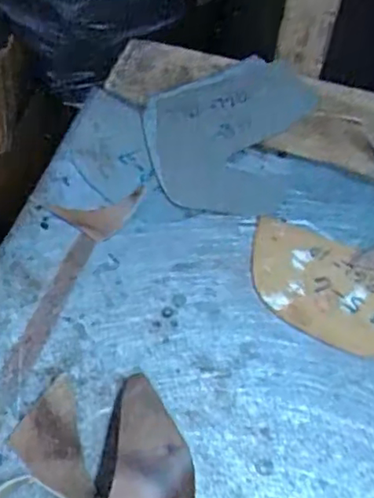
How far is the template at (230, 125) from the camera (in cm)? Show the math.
Endpoints: (145, 107), (314, 107)
Physical size ≈ 12.7 cm
Apparent size = 314 − 145 = 169 px
Focal length ≈ 610 px
Depth = focal length × physical size / apparent size = 610 × 12.7 / 169 = 45.8 cm
